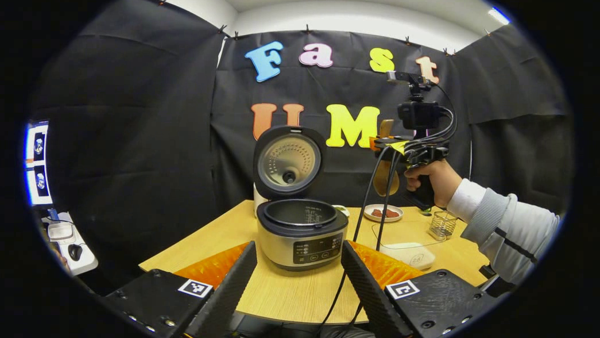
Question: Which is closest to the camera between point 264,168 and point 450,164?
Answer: Point 264,168

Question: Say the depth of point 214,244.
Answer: 49.7 cm

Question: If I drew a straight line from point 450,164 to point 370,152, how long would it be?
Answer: 57.3 cm

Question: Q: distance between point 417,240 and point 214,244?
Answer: 67.5 cm

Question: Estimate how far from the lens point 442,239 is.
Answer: 45.7 cm

